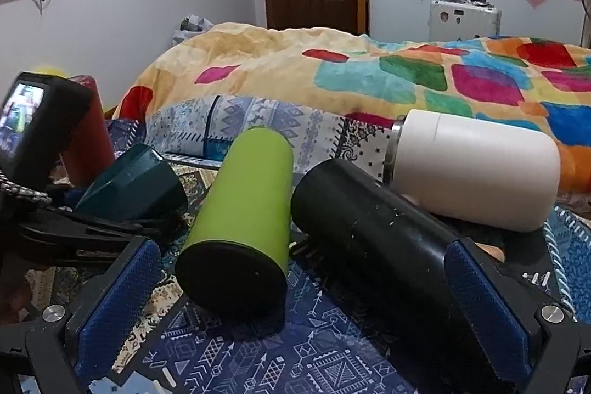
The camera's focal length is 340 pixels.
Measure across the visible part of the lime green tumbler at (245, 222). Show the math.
Real span ~ 5.7 cm
Edge pixels: (195, 220), (289, 225)
Apparent span = sqrt((289 - 195)**2 + (225 - 220)**2) = 94 px
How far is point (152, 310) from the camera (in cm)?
19.3
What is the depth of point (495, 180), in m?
0.210
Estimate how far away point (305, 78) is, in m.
0.584
